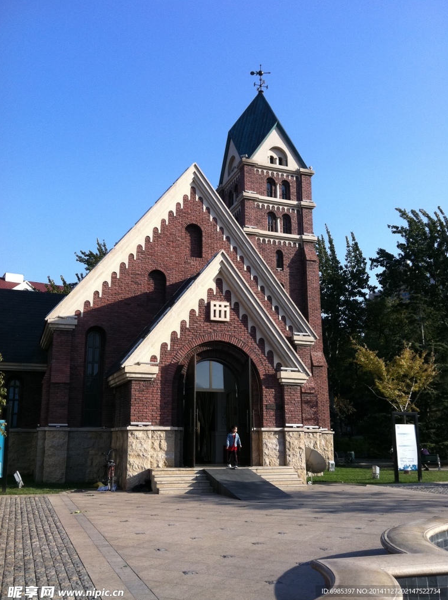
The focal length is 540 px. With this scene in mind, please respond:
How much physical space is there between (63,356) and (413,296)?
108 feet

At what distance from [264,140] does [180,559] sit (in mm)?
29672

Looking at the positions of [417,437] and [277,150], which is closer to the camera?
[417,437]

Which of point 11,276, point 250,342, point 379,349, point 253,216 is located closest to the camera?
point 250,342

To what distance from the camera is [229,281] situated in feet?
65.3

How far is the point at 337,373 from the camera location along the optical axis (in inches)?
1985

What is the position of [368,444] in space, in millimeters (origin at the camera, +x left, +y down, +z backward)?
(-10479, 10431, -38964)

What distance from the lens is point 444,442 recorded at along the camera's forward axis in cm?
3364

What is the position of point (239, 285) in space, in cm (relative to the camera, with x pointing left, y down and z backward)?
(-56, -54, -1984)

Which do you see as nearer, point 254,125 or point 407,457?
point 407,457

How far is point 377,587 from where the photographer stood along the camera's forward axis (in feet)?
16.9

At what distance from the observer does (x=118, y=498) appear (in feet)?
50.2

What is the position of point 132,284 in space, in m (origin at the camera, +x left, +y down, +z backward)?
(3.73, -0.62, -22.04)

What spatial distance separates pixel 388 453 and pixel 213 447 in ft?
69.3

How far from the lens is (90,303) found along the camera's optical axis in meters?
21.1

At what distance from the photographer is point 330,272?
179 ft

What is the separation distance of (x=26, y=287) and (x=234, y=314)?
59.6 meters

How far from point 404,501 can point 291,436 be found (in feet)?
17.4

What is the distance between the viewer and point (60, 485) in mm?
18718

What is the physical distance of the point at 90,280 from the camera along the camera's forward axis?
21.2 metres

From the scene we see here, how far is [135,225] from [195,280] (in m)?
4.73

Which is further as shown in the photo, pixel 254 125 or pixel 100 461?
pixel 254 125

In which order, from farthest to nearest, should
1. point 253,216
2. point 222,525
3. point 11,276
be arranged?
1. point 11,276
2. point 253,216
3. point 222,525
